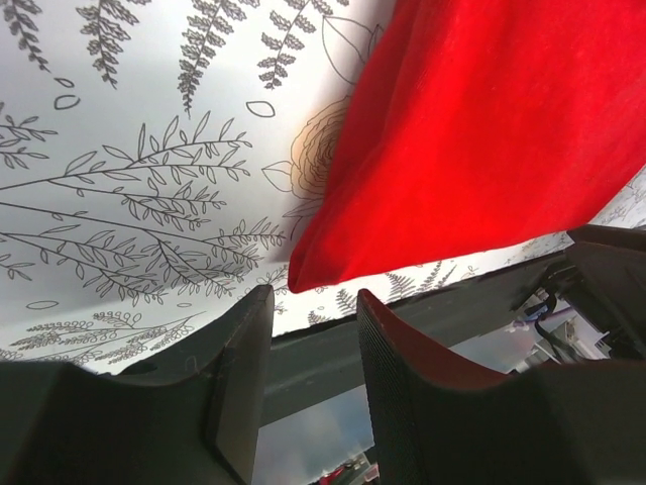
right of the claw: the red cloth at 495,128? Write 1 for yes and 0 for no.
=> 1
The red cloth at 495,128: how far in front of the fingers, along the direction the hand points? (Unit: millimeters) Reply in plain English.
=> The fingertips would draw level with the red cloth at 495,128 after a forward move of 40 millimeters.
